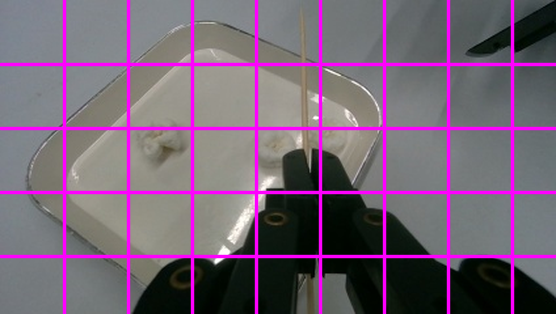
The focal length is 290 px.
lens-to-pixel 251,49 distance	19.2 cm
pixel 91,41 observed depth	21.0 cm
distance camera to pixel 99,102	16.3 cm
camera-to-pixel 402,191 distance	15.9 cm
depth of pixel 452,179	16.3 cm
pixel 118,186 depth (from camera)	15.6 cm
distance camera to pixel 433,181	16.2 cm
